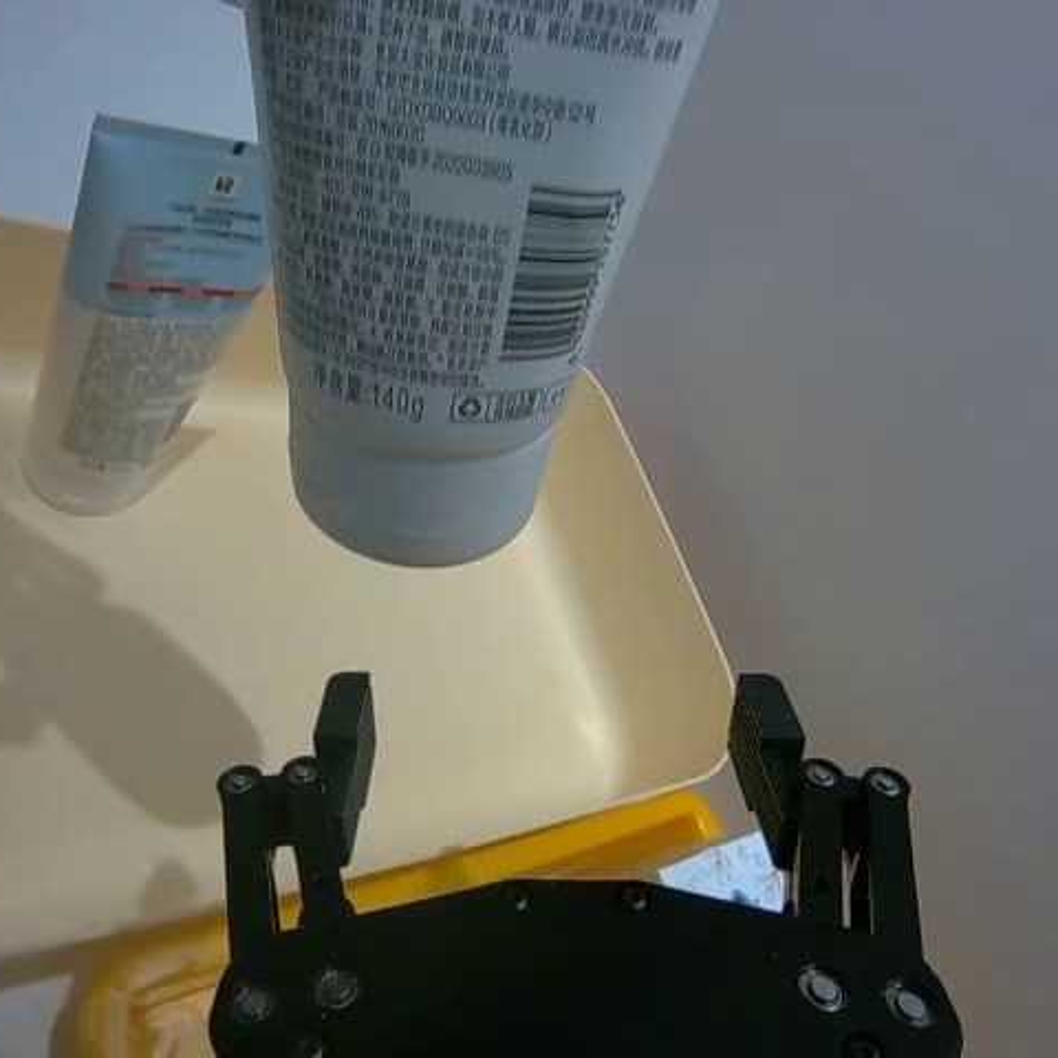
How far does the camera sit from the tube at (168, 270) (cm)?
The depth is 26.3cm.
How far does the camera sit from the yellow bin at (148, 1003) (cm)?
The depth is 21.1cm.
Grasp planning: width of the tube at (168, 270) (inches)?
It measures about 2.0in.
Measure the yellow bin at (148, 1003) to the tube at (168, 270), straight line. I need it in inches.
My estimate is 8.0in.
